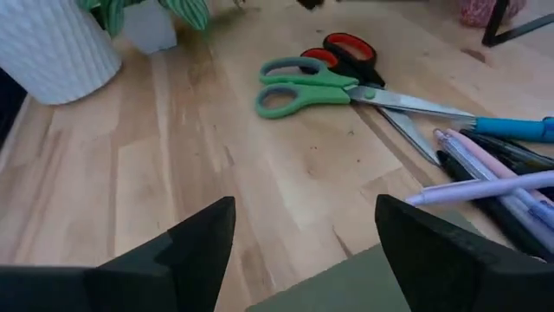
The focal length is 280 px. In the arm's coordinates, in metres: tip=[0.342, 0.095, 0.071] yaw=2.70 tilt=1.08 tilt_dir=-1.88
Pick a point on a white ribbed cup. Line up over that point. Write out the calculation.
White ribbed cup: pixel (61, 59)
Going straight down, the gripper lands at: (327, 274)
Offset right in the picture ≈ -0.270 m
Offset up in the picture ≈ 0.236 m
Picture right, in the arm's axes = (cos(yaw), sin(yaw)) = (cos(2.70), sin(2.70)) = (-0.904, 0.427)
Picture up, in the arm's axes = (-sin(yaw), cos(yaw)) = (-0.427, -0.904)
Move = offset right · picture right + offset up · picture up = -0.270 · (-0.904, 0.427) + 0.236 · (-0.427, -0.904) = (0.143, -0.329) m
New position = tip + move = (0.342, 0.095) + (0.143, -0.329) = (0.485, -0.234) m
Length of the move = √(0.143² + (-0.329)²) = 0.359 m
Lined up before the move (within 0.02 m)? 0.359 ≥ 0.02, so no
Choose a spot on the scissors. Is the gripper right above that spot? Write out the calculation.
Scissors: pixel (325, 87)
Going straight down, the gripper lands at: (327, 274)
Offset right in the picture ≈ 0.018 m
Offset up in the picture ≈ 0.162 m
Picture right, in the arm's axes = (cos(yaw), sin(yaw)) = (cos(2.70), sin(2.70)) = (-0.904, 0.427)
Picture up, in the arm's axes = (-sin(yaw), cos(yaw)) = (-0.427, -0.904)
Move = offset right · picture right + offset up · picture up = 0.018 · (-0.904, 0.427) + 0.162 · (-0.427, -0.904) = (-0.085, -0.139) m
New position = tip + move = (0.342, 0.095) + (-0.085, -0.139) = (0.257, -0.044) m
Length of the move = √((-0.085)² + (-0.139)²) = 0.163 m
Lined up (within 0.02 m)? 0.163 ≥ 0.02, so no
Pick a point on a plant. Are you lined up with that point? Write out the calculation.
Plant: pixel (195, 13)
Going straight down, the gripper lands at: (327, 274)
Offset right in the picture ≈ -0.114 m
Offset up in the picture ≈ 0.283 m
Picture right, in the arm's axes = (cos(yaw), sin(yaw)) = (cos(2.70), sin(2.70)) = (-0.904, 0.427)
Picture up, in the arm's axes = (-sin(yaw), cos(yaw)) = (-0.427, -0.904)
Move = offset right · picture right + offset up · picture up = -0.114 · (-0.904, 0.427) + 0.283 · (-0.427, -0.904) = (-0.018, -0.305) m
New position = tip + move = (0.342, 0.095) + (-0.018, -0.305) = (0.324, -0.210) m
Length of the move = √((-0.018)² + (-0.305)²) = 0.306 m
Lined up (within 0.02 m)? 0.306 ≥ 0.02, so no
